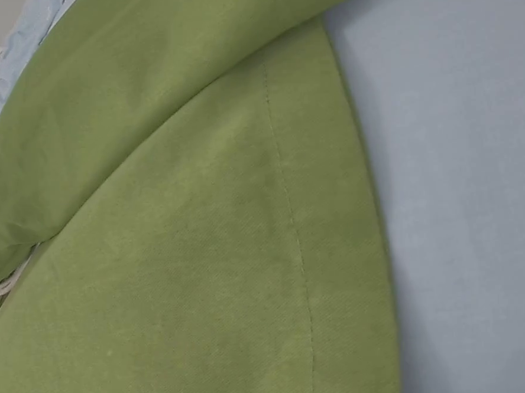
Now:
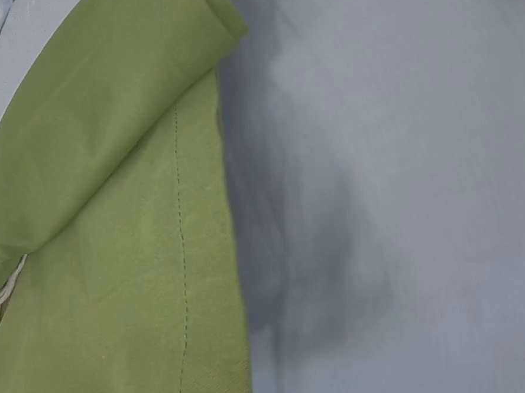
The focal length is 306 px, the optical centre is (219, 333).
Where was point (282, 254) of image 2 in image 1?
out of view
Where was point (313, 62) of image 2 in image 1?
[451, 213]
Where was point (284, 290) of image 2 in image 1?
out of view
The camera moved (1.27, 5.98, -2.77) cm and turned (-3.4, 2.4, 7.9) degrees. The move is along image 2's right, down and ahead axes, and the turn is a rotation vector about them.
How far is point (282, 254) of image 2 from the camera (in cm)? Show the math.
Same point in image 1: out of view, so can't triangulate
Estimated depth ~ 11.2 cm
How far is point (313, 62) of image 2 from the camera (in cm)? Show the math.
Same point in image 1: (451, 213)
Lens distortion: too large to triangulate
Estimated depth ~ 8.5 cm
